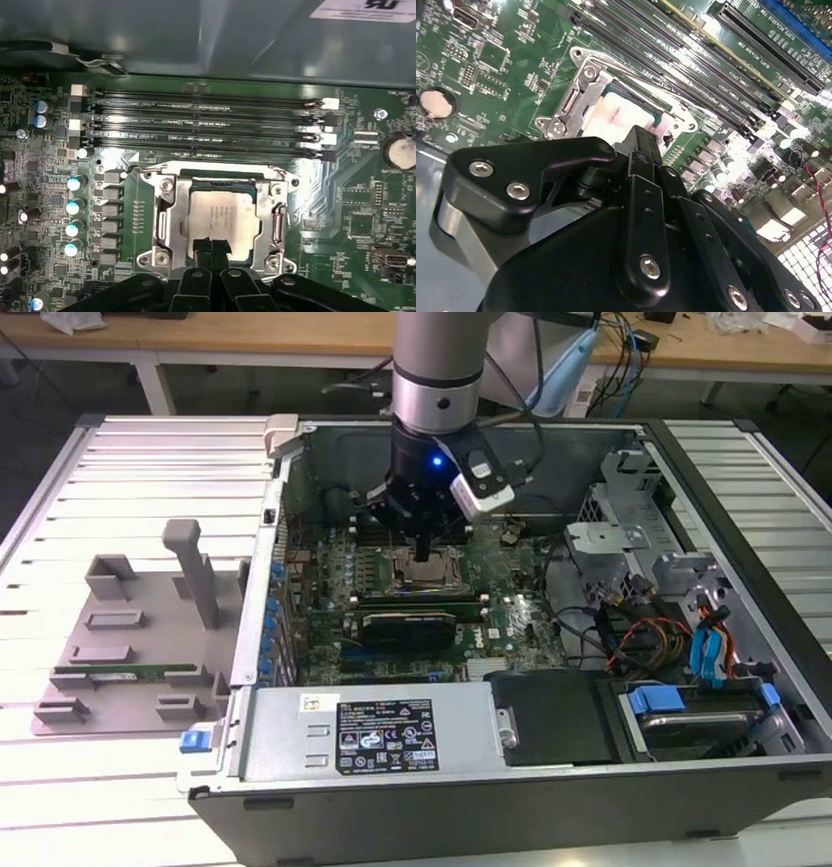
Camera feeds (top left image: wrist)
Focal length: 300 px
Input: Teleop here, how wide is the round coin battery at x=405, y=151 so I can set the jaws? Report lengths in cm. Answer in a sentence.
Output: Measured across, the round coin battery at x=405, y=151 comes to 2.4 centimetres.
